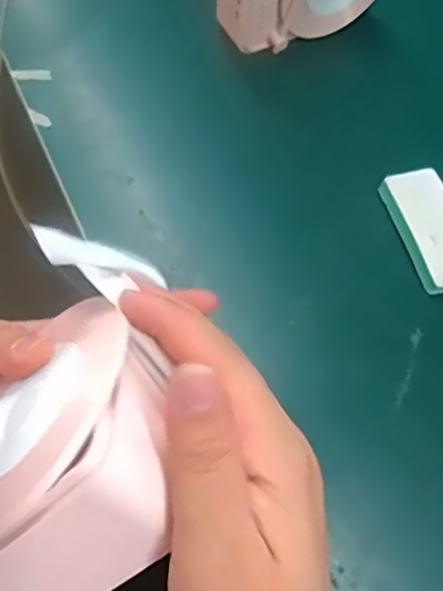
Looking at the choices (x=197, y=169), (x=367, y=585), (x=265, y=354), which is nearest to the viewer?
(x=367, y=585)

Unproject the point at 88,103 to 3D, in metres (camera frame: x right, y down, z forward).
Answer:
(-0.105, -0.152, 0.472)

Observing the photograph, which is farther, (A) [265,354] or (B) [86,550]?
(A) [265,354]

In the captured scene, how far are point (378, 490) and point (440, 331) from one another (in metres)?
0.115

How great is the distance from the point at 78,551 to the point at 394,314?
27.4cm

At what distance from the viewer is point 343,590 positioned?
335 mm

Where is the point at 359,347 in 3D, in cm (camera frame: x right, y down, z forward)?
(8.8, 3.3, 39.4)

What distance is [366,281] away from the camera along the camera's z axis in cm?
41.9

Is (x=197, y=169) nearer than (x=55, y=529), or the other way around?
(x=55, y=529)

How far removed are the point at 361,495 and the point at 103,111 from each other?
0.331 metres

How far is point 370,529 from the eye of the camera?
34.8cm

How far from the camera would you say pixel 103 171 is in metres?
0.447

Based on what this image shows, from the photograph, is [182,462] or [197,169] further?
[197,169]

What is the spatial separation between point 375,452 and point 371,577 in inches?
2.62

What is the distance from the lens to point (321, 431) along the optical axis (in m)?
0.364

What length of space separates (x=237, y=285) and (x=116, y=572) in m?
0.228

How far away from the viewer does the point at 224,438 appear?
0.612 feet

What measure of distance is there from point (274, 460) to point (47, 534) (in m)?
0.076

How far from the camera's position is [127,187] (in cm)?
44.0

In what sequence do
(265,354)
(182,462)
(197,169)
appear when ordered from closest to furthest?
1. (182,462)
2. (265,354)
3. (197,169)

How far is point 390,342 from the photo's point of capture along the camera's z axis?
1.306 ft

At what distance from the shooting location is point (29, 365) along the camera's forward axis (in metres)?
0.239

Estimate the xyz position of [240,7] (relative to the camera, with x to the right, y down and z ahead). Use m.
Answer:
(0.014, -0.222, 0.464)
